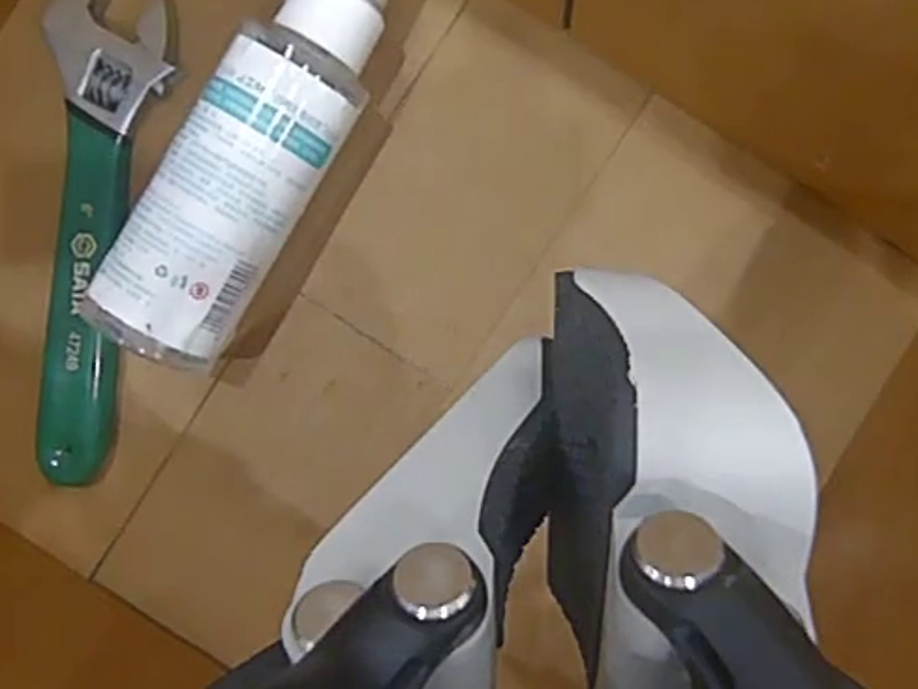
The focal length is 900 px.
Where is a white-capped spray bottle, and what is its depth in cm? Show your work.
Location: (269, 119)
Opposite edges: (200, 95), (325, 168)
Span in pixels = √((325 - 200)² + (168 - 95)²) = 145 px
Actual span ≈ 3.6 cm
Depth = focal length · actual span / span in pixels = 900 · 3.6 / 145 = 22.3 cm
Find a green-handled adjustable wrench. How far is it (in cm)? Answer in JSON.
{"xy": [111, 70], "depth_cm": 26.5}
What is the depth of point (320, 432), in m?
0.28
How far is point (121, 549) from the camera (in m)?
0.28
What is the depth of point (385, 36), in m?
0.28
